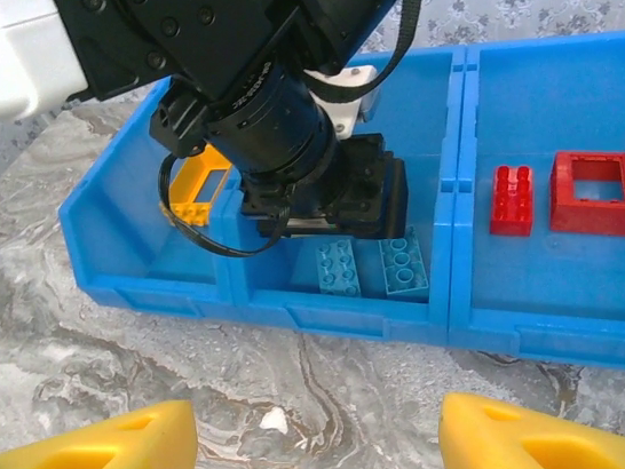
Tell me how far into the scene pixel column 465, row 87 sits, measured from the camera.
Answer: ~34.0 cm
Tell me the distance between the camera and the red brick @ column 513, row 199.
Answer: ~37.2 cm
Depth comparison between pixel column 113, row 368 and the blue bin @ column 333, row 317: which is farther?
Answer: pixel column 113, row 368
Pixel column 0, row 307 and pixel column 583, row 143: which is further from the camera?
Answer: pixel column 0, row 307
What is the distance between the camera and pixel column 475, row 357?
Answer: ~31.9 cm
